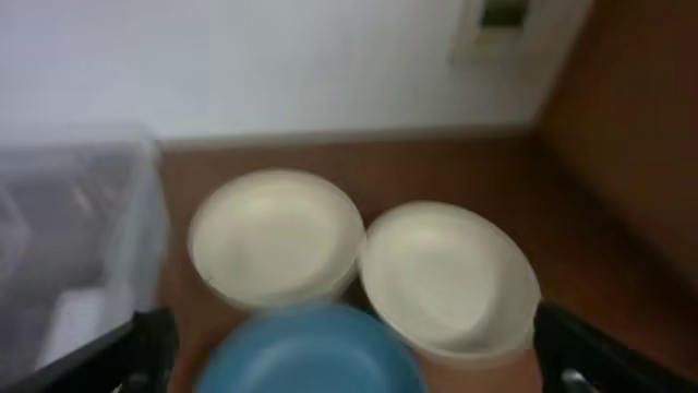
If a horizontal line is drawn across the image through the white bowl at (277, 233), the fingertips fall below it.
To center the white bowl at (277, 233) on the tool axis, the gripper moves 9.7 centimetres left and 17.9 centimetres down.
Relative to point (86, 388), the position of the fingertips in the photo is higher.
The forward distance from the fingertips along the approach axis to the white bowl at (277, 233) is 35.1 centimetres.
